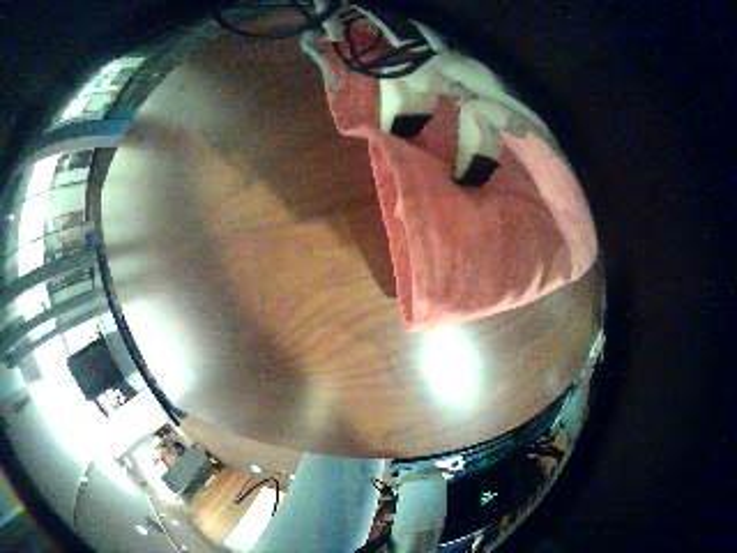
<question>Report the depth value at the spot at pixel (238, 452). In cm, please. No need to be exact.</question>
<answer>251 centimetres</answer>
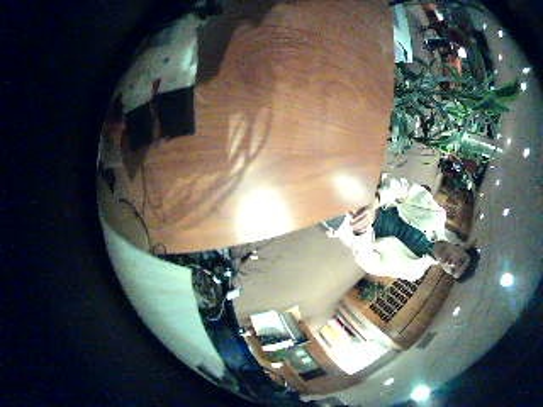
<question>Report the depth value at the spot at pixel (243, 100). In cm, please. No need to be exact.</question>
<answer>9 centimetres</answer>
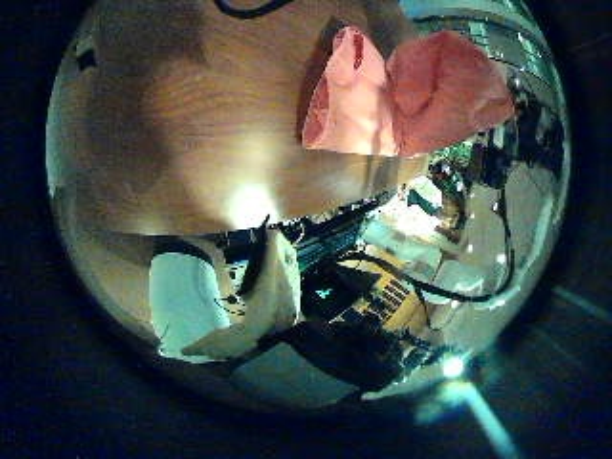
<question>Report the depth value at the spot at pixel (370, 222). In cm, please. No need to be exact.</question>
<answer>51 centimetres</answer>
